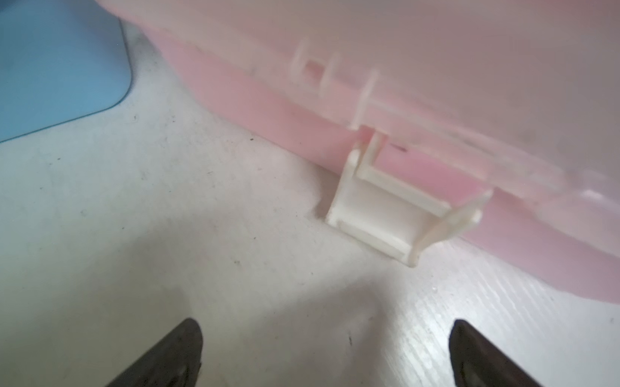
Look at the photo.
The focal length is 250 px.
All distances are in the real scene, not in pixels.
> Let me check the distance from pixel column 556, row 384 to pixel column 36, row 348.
That's roughly 9.5 inches.
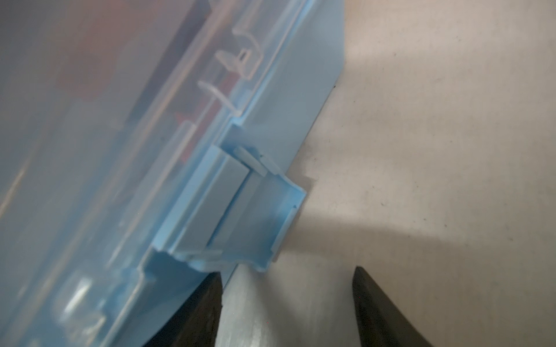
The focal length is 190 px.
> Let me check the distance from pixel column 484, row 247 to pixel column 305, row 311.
That's roughly 3.5 inches.
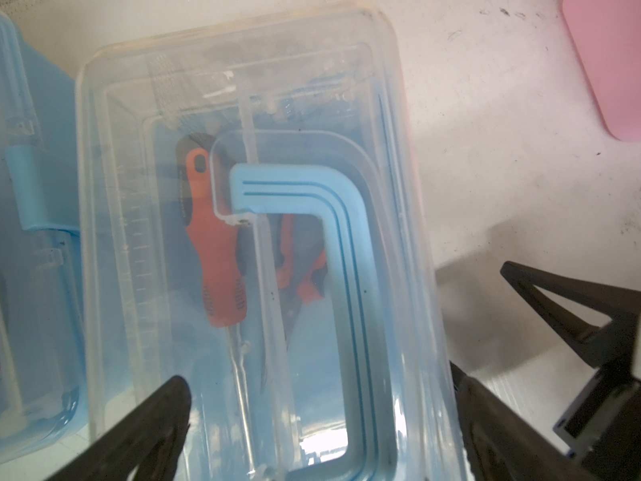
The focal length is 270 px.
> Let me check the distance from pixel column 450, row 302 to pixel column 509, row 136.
That's roughly 5.7 inches.
